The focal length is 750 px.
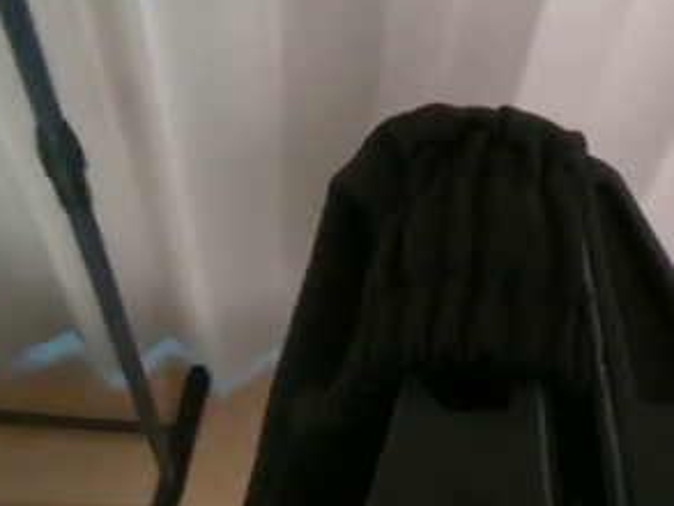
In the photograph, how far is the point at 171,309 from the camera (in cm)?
139.4

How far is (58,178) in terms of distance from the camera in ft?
2.324

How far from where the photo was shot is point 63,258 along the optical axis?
3.826 ft

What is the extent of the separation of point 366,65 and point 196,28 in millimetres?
182

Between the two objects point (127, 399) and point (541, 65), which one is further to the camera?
point (127, 399)

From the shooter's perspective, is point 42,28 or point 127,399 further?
point 127,399

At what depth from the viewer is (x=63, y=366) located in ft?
4.889

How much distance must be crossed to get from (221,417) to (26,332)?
1.194 feet

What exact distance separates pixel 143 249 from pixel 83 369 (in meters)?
0.371

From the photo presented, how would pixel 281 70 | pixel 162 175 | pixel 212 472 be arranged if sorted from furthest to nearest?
pixel 212 472 > pixel 162 175 > pixel 281 70

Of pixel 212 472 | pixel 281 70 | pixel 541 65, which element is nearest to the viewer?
pixel 541 65

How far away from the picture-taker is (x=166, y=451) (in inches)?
49.37

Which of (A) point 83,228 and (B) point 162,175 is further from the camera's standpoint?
(B) point 162,175

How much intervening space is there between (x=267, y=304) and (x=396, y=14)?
2.232ft

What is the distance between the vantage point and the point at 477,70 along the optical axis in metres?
0.784

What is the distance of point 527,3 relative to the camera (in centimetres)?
69.0

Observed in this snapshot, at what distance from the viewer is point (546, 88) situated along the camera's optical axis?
2.560 ft

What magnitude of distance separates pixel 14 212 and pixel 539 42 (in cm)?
81.7

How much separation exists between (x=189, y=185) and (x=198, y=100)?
140mm

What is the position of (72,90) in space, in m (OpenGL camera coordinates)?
(-0.306, 0.193, -0.943)

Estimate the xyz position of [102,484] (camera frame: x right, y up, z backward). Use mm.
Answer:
(-379, -381, -1360)

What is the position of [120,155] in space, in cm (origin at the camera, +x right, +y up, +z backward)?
(-28.1, 13.2, -105.9)

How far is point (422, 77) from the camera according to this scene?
0.819 metres
